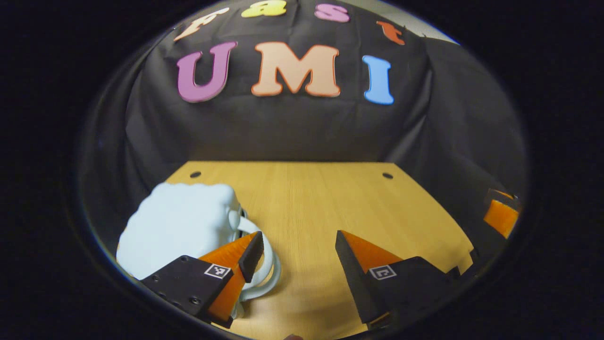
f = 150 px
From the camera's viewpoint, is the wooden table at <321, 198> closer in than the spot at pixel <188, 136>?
Yes
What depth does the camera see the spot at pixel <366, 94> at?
That's 51.8 cm.
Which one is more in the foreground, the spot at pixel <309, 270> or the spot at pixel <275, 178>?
The spot at pixel <309, 270>, by the look of it.
